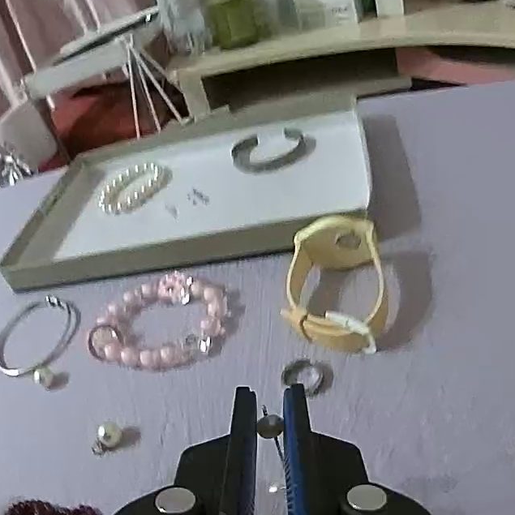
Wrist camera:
Let me know the depth of the yellow watch. Give it in m. Format: JSON
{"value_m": 0.287}
how wide the yellow watch is (m)? Format: JSON
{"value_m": 0.058}
depth of the white tray
Give it in m. Format: JSON
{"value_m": 0.422}
